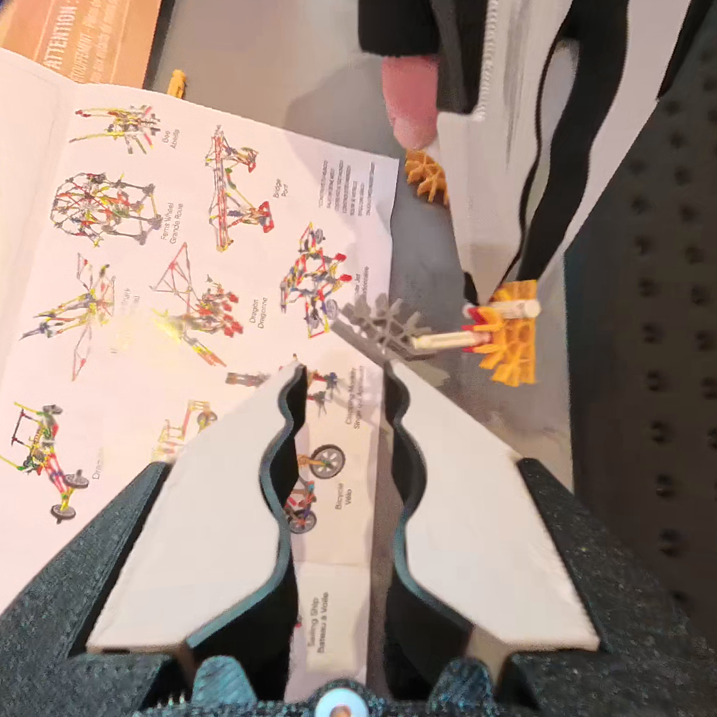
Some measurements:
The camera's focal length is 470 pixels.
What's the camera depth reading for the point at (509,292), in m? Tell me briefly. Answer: Measured from the camera, the point at (509,292) is 0.171m away.
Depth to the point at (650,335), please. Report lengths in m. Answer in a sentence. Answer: In this image, the depth of the point at (650,335) is roughly 0.205m.
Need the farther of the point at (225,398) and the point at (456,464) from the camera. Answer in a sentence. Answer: Between the point at (225,398) and the point at (456,464), the one lying at greater depth is the point at (225,398).
